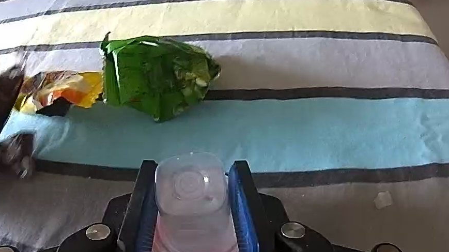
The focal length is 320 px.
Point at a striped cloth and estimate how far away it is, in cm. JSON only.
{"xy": [341, 100], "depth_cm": 16.0}
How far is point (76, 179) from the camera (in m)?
0.155
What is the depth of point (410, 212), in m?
0.112
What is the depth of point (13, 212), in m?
0.145
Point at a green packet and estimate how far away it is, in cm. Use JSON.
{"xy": [154, 75], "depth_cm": 15.5}
